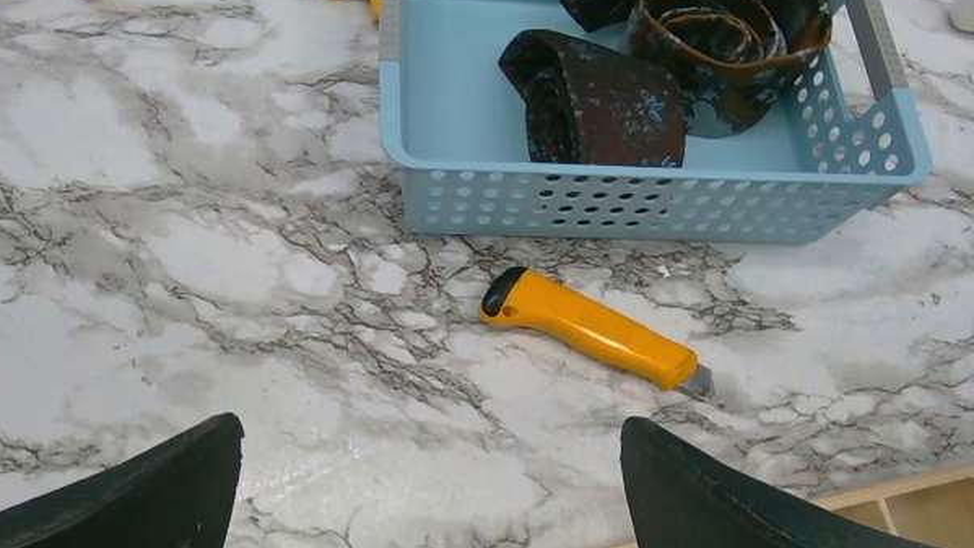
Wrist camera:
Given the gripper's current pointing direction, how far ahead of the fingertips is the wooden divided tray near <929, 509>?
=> 8.0 centimetres.
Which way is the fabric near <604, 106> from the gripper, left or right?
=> Right.
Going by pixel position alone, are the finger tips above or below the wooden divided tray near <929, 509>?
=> Above.
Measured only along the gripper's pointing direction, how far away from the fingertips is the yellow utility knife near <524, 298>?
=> 17.1 centimetres.
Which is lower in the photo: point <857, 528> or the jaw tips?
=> Point <857, 528>.
